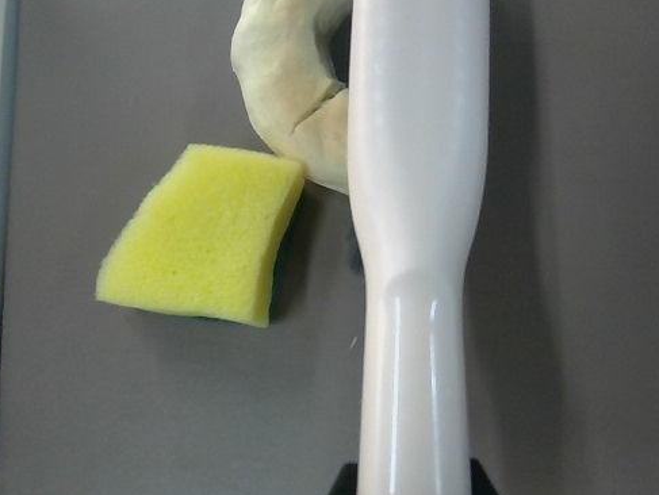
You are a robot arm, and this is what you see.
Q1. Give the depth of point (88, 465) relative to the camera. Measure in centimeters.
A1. approx. 22.6 centimeters

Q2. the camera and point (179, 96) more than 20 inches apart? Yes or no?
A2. no

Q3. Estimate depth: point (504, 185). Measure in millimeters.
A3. approx. 224 millimeters

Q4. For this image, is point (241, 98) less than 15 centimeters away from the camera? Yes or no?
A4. no

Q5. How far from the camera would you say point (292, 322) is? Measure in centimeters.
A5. approx. 22.5 centimeters

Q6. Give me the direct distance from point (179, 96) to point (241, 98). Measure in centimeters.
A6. approx. 2.5 centimeters

